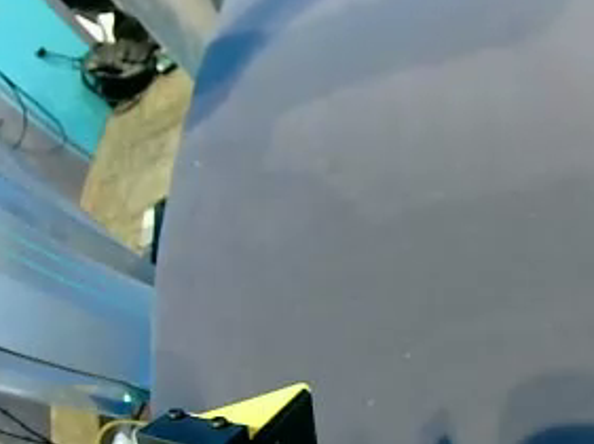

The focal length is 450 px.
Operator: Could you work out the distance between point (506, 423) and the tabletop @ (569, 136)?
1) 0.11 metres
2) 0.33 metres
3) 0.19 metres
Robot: 3) 0.19 metres
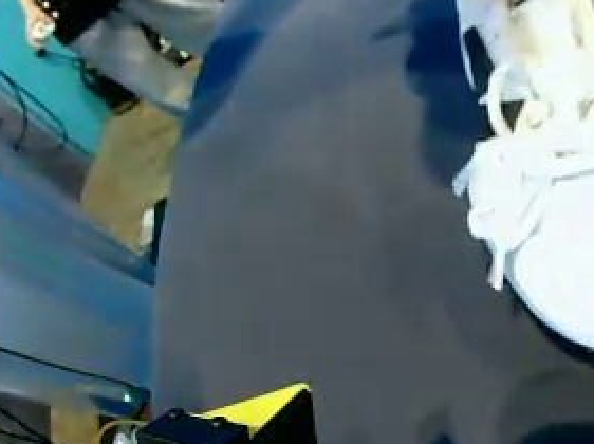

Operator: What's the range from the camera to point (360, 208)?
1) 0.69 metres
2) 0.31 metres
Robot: 2) 0.31 metres
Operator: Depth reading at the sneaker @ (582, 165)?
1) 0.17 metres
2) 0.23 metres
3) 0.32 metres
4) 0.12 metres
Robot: 1) 0.17 metres
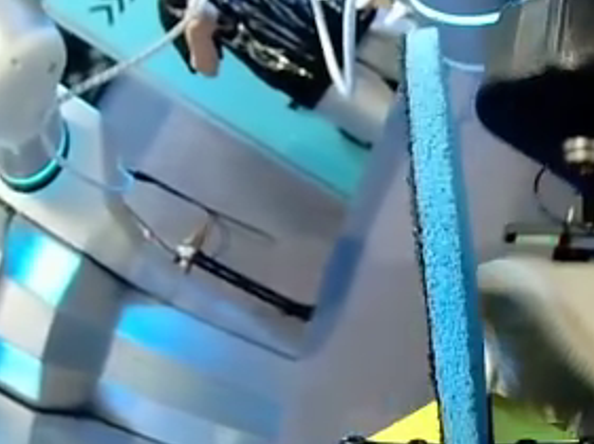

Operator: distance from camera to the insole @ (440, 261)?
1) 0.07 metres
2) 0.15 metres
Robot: 1) 0.07 metres
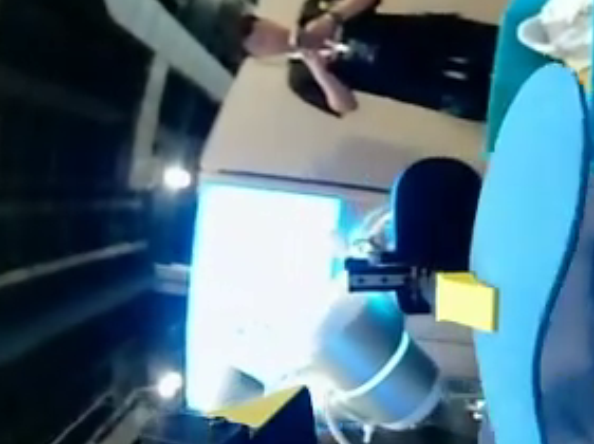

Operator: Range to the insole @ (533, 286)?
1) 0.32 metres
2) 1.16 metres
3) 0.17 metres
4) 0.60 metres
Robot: 3) 0.17 metres
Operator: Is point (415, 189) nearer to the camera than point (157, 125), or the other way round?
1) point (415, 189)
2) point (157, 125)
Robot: 1) point (415, 189)
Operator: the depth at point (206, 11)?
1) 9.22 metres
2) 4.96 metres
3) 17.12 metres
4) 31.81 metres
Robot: 2) 4.96 metres
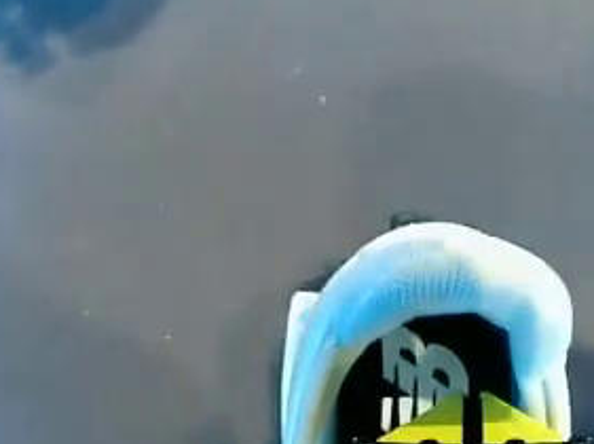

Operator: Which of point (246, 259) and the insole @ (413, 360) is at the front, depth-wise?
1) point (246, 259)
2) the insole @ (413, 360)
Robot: 2) the insole @ (413, 360)
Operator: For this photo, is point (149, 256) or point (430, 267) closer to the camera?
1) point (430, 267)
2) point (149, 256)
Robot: 1) point (430, 267)
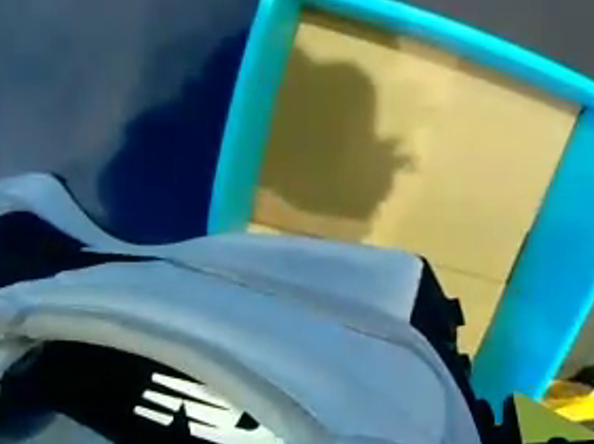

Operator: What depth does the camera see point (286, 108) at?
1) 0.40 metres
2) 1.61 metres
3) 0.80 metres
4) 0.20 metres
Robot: 1) 0.40 metres
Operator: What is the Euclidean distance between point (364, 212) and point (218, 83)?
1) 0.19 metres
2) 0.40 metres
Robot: 1) 0.19 metres
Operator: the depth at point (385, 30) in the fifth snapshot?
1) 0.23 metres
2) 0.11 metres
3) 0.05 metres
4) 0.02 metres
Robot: 1) 0.23 metres
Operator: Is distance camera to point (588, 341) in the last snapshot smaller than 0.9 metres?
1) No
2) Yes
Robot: 1) No
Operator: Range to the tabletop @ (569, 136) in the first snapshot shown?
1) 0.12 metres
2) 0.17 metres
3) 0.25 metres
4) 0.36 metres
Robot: 3) 0.25 metres
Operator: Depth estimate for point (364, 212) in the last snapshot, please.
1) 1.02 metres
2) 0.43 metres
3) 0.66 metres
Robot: 2) 0.43 metres
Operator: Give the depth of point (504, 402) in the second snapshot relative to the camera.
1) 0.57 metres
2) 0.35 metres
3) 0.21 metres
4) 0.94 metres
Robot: 3) 0.21 metres
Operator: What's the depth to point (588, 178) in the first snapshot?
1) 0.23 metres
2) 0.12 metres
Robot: 1) 0.23 metres
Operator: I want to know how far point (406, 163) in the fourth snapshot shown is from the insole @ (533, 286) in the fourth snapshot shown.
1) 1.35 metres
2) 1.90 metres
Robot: 2) 1.90 metres
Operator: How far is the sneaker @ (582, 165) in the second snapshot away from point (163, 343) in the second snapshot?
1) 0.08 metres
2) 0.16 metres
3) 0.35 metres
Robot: 3) 0.35 metres
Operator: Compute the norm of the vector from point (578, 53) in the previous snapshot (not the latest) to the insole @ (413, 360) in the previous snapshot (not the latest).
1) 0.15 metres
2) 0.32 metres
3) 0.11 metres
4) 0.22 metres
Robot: 4) 0.22 metres
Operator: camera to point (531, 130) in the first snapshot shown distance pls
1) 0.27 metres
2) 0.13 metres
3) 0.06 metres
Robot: 1) 0.27 metres
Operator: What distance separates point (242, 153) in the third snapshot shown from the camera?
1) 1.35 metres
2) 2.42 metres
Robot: 2) 2.42 metres
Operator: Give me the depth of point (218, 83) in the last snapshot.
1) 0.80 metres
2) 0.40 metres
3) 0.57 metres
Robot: 2) 0.40 metres
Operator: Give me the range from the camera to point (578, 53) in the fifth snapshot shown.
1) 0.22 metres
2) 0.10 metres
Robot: 1) 0.22 metres
